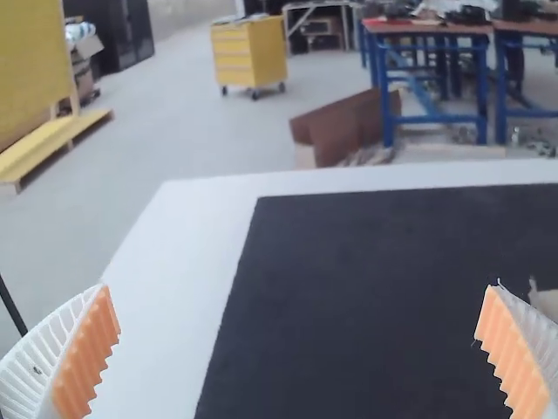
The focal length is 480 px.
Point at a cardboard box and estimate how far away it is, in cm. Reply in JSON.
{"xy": [347, 126], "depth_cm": 314.1}
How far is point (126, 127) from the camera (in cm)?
469.1
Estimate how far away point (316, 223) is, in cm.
88.0
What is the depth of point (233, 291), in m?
0.72
